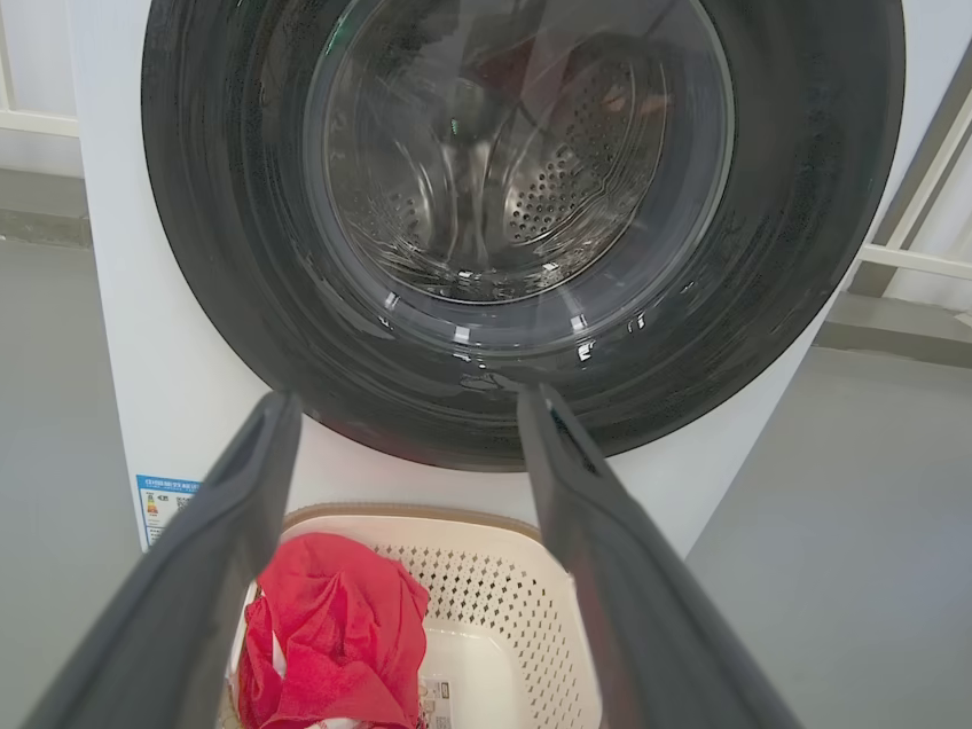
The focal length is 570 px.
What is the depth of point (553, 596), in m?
0.496
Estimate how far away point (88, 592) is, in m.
0.524
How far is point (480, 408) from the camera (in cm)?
43.7
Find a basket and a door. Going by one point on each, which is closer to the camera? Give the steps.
Basket: at (498, 604), depth ≈ 54.3 cm
Door: at (234, 191), depth ≈ 35.8 cm
Depths: 35.8 < 54.3
Answer: door
